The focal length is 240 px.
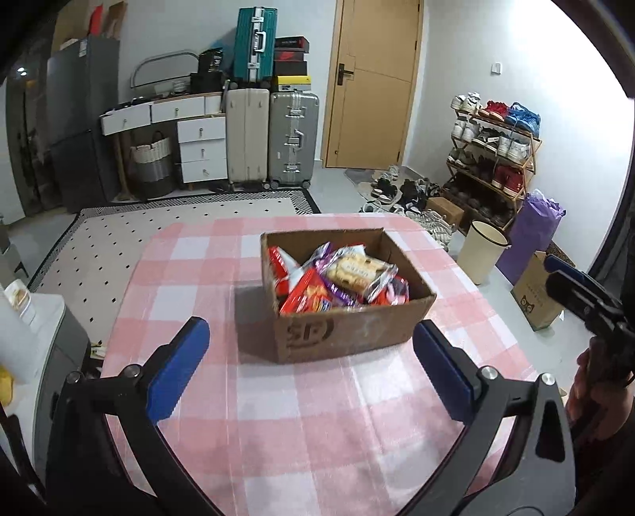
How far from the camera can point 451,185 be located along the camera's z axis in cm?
168.1

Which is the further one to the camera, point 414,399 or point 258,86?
point 258,86

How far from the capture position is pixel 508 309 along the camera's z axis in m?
1.005

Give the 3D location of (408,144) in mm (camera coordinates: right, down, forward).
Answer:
(1136, -1221, 2472)

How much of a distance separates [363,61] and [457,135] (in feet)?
3.919

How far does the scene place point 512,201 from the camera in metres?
1.144

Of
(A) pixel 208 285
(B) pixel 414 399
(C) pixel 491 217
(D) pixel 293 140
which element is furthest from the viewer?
(D) pixel 293 140

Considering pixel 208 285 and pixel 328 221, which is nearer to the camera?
pixel 208 285

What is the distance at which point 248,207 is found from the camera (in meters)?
1.559

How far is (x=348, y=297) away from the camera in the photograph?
299 mm

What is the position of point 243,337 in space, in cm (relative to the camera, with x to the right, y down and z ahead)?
(-9.7, 12.7, 32.6)

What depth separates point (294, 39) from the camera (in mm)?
1341

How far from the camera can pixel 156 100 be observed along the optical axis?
120.9cm

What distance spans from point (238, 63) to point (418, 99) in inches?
77.13

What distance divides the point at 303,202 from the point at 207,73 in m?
1.195

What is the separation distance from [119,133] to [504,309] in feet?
9.471

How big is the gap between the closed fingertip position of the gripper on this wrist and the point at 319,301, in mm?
148

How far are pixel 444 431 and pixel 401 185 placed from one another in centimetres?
215.7

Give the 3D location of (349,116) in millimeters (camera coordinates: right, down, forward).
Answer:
(390, -1328, 2152)

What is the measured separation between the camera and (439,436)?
0.210 m

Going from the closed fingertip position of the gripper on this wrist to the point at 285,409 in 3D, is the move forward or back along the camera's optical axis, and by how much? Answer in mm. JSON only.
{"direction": "forward", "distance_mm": 117}

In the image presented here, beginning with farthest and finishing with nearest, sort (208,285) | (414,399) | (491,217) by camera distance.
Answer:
(491,217), (208,285), (414,399)

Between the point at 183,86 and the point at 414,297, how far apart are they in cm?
202.6

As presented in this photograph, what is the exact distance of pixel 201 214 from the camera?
1.466 m

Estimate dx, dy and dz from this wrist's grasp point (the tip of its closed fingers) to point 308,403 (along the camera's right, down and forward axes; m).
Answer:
(-0.002, 0.154, 0.126)

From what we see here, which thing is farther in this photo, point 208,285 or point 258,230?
point 258,230

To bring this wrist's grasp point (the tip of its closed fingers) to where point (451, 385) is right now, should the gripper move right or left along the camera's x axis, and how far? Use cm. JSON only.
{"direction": "right", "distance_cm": 5.0}
